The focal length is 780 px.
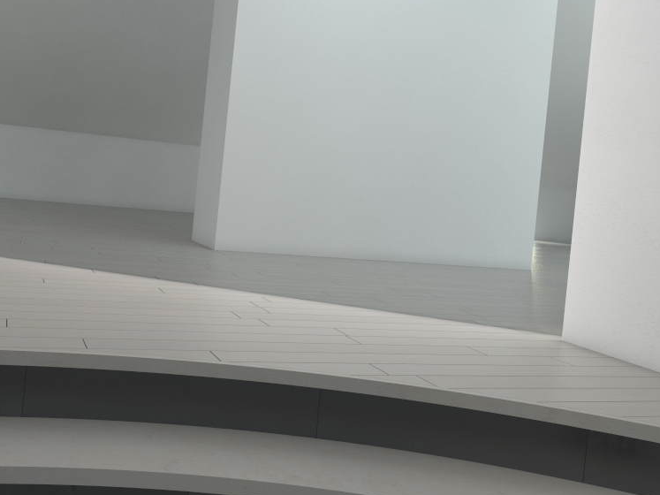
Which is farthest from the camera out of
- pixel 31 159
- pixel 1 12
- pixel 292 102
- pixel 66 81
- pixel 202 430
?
pixel 31 159

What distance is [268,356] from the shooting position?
89.6 inches

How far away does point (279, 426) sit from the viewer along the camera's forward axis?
7.03ft

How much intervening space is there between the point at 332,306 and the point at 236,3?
2.84 m

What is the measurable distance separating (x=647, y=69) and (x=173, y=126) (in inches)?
312

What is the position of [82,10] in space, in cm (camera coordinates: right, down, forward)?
(-264, -252, 809)

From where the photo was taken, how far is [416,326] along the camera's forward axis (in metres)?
3.08

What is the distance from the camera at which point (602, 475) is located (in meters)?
2.02

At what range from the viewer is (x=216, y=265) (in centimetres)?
447

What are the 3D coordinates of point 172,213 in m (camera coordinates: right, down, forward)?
(-1.99, -0.43, 9.85)

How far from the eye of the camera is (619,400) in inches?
86.6

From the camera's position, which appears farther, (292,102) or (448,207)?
(448,207)

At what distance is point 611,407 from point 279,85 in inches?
152

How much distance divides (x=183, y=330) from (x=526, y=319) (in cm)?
172

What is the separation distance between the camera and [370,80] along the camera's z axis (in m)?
5.74

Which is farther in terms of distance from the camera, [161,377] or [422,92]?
[422,92]

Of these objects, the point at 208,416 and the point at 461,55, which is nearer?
the point at 208,416

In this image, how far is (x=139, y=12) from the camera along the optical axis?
27.0 ft

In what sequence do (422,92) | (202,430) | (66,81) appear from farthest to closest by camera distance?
1. (66,81)
2. (422,92)
3. (202,430)

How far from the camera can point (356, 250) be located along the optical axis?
5.85 meters

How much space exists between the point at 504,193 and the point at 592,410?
14.4 feet

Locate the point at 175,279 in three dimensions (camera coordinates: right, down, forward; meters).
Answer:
(-0.73, 0.15, 3.70)

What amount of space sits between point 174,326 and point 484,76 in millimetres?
4262
